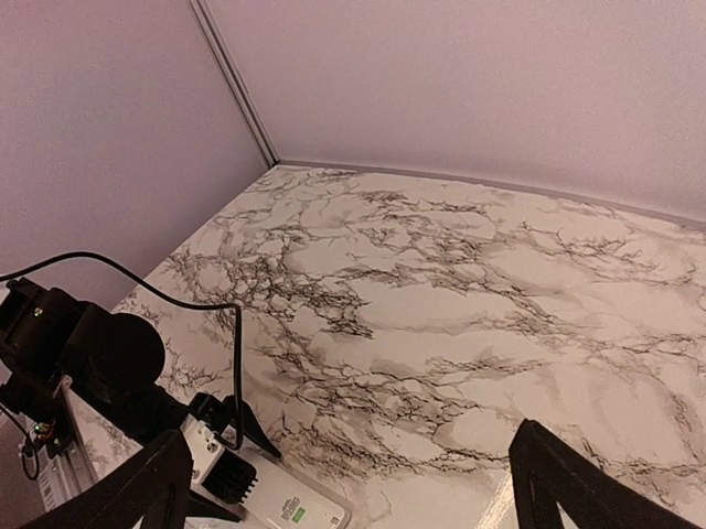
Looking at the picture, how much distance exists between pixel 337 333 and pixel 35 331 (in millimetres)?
330

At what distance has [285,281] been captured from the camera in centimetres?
56.7

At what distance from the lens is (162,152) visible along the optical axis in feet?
2.555

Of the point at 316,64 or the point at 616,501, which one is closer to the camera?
the point at 616,501

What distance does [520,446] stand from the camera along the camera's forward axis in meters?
0.089

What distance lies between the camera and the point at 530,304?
390mm

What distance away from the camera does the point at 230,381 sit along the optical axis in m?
0.454

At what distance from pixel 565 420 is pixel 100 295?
0.866m

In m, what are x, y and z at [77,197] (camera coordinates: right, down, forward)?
(-0.555, -0.133, 0.651)

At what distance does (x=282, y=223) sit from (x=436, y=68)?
1.264ft

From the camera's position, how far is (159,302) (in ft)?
2.133

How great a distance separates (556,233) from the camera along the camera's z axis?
1.476 ft

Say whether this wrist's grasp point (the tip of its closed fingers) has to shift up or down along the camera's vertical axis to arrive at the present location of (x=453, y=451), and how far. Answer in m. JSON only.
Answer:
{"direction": "down", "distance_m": 0.120}

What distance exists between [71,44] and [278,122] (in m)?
0.530

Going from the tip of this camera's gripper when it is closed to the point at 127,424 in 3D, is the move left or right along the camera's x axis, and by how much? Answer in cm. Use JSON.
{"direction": "left", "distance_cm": 18.4}

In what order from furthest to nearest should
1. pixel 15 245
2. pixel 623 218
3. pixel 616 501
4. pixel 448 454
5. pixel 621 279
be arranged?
pixel 15 245, pixel 623 218, pixel 621 279, pixel 448 454, pixel 616 501

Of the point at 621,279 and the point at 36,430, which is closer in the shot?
the point at 621,279

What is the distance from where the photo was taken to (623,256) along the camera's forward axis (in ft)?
1.250

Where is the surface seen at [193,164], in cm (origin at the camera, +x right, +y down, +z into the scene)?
(-36.2, -23.3, 84.7)

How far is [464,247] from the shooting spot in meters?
0.492

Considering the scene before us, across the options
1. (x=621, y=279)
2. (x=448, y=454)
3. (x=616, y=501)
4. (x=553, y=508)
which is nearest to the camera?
(x=616, y=501)

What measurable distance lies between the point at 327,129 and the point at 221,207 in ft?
1.115

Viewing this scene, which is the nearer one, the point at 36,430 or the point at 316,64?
the point at 36,430

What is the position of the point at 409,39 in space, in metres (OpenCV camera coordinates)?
(0.102, -0.347, 0.518)

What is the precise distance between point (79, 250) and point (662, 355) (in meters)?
0.971

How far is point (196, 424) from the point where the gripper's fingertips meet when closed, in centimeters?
24.0

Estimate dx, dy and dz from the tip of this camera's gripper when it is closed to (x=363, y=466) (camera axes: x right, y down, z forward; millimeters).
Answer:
(16, 141, 228)
